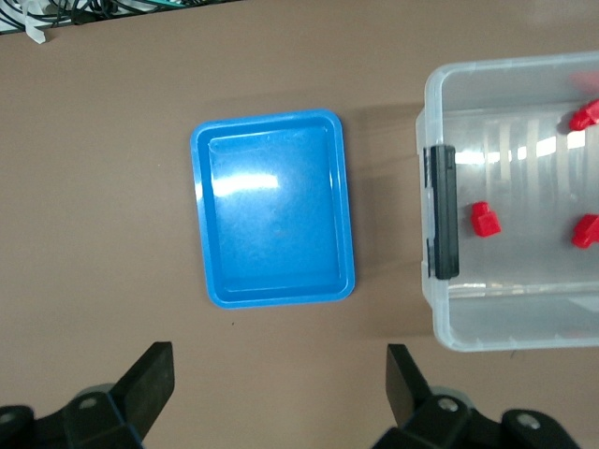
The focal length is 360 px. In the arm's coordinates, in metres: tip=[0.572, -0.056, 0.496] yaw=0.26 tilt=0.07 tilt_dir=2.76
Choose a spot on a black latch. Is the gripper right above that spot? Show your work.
Black latch: pixel (444, 211)
Where the gripper would land: (312, 249)
Offset right in the image ≈ 0.179 m
Offset up in the image ≈ 0.065 m
Image right, in the arm's axes = (cos(yaw), sin(yaw)) = (cos(0.26), sin(0.26)) = (0.966, 0.257)
Image up, in the arm's axes = (-sin(yaw), cos(yaw)) = (-0.257, 0.966)
Move = offset right × image right + offset up × image up = 0.179 × (0.966, 0.257) + 0.065 × (-0.257, 0.966) = (0.156, 0.109) m
New position = tip + move = (0.572, -0.056) + (0.156, 0.109) = (0.728, 0.053) m
Length of the move = √(0.156² + 0.109²) = 0.190 m
Lined up (within 0.02 m)? 0.190 ≥ 0.02, so no
